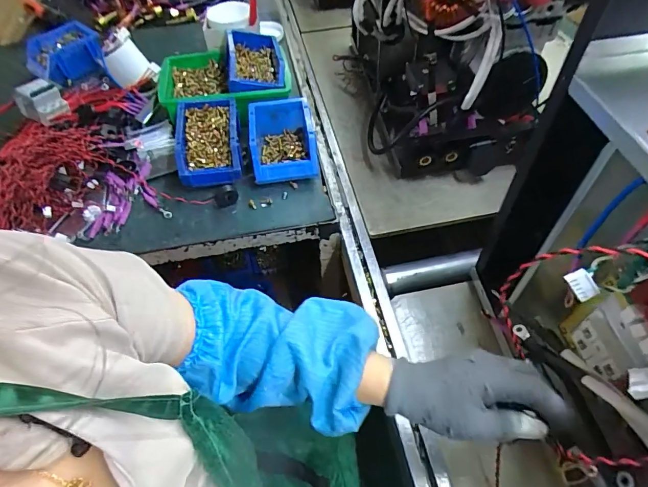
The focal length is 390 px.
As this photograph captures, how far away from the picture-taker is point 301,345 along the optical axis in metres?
0.354

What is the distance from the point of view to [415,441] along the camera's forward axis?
0.459 meters

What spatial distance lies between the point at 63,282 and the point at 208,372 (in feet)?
0.532

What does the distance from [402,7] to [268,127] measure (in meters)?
0.316

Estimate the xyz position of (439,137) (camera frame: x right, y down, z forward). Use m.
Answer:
(0.190, -0.174, 0.645)

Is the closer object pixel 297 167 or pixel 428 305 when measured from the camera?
pixel 428 305

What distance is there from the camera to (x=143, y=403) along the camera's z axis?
23.3cm

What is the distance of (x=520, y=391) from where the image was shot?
1.040 ft

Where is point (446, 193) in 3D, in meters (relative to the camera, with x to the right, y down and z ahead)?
(0.218, -0.088, 0.696)

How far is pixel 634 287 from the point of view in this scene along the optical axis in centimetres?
28.7

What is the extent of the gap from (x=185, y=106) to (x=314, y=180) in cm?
27.7

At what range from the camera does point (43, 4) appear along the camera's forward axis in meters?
1.145

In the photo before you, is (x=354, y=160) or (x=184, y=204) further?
(x=354, y=160)

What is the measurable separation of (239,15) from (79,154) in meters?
0.434

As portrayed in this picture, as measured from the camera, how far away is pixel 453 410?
325mm

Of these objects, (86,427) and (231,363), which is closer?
(86,427)

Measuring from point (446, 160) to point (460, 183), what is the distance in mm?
53

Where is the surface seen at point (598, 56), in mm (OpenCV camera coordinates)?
(220, -150, 315)

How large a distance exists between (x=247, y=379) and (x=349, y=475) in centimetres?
29.5

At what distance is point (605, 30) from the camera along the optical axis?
11.68 inches

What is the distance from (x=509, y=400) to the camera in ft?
1.056

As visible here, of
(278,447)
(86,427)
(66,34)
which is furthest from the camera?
(66,34)

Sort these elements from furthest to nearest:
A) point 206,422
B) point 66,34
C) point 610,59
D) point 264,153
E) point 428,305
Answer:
1. point 66,34
2. point 264,153
3. point 428,305
4. point 610,59
5. point 206,422
